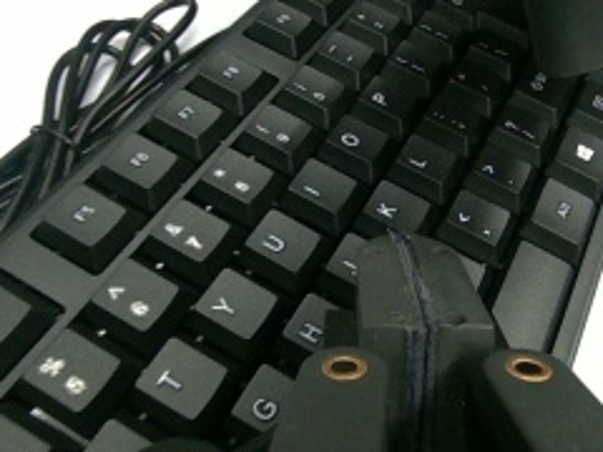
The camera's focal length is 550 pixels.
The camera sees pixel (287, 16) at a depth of 17cm.
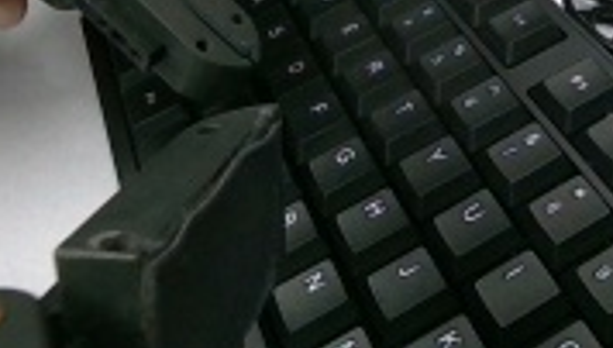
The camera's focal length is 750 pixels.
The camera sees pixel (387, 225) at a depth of 17cm.
